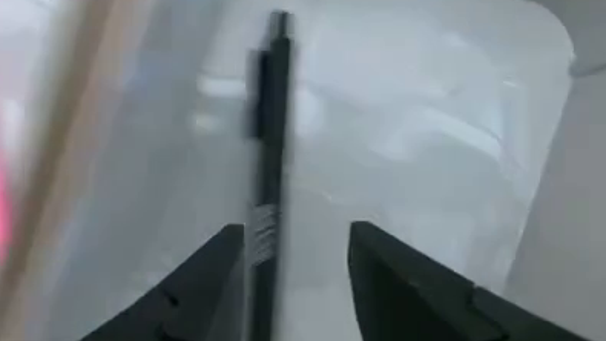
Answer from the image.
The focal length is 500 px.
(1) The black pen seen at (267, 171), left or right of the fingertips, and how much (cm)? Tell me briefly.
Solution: Maybe 0.4 cm left.
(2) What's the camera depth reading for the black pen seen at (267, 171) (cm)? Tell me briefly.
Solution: 17.3 cm.
